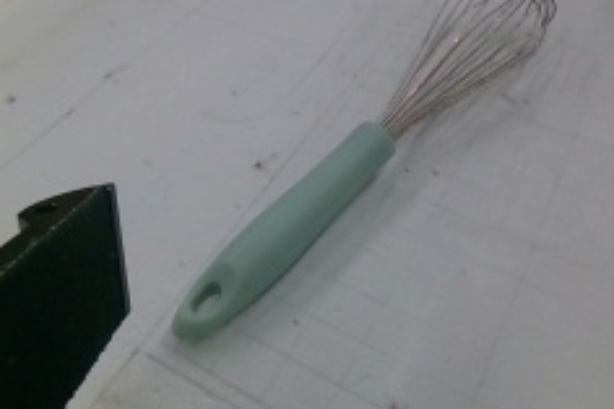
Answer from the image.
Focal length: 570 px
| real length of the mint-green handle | 12.8 cm. |
